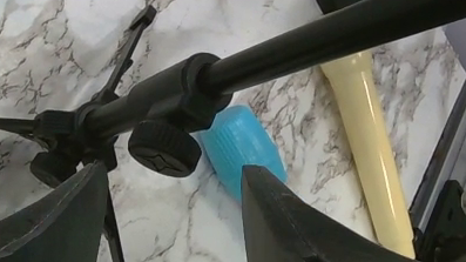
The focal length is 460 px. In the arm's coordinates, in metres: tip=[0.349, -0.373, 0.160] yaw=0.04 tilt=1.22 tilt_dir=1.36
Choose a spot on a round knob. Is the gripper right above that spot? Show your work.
Round knob: pixel (163, 148)
Going straight down, the gripper lands at: (177, 177)
Gap right in the image ~ -0.014 m
Gap up in the image ~ 0.006 m
Image right, in the arm's axes = (cos(yaw), sin(yaw)) = (cos(0.04), sin(0.04)) = (0.999, 0.040)
Image up, in the arm's axes = (-sin(yaw), cos(yaw)) = (-0.040, 0.999)
Move = gap right * image right + gap up * image up = -0.014 * (0.999, 0.040) + 0.006 * (-0.040, 0.999) = (-0.014, 0.005) m
New position = tip + move = (0.349, -0.373) + (-0.014, 0.005) = (0.335, -0.368) m
Length of the move = sqrt((-0.014)**2 + 0.005**2) = 0.015 m
Lined up (within 0.02 m)? 0.015 < 0.02, so yes
